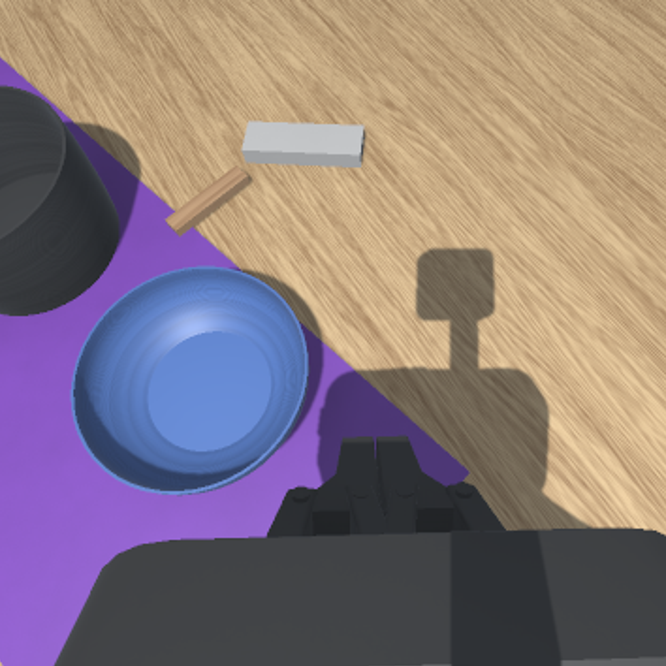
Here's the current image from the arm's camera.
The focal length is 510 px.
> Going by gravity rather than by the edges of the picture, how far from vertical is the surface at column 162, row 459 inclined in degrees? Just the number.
57
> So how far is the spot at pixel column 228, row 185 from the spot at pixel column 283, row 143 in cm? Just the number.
5
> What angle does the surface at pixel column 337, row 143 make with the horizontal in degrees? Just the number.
1
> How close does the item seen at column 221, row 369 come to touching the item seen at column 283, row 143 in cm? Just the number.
12
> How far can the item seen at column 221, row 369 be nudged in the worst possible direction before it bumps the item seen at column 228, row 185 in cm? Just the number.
6
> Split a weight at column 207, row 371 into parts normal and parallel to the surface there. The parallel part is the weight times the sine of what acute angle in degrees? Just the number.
0
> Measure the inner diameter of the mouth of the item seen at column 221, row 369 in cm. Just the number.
13
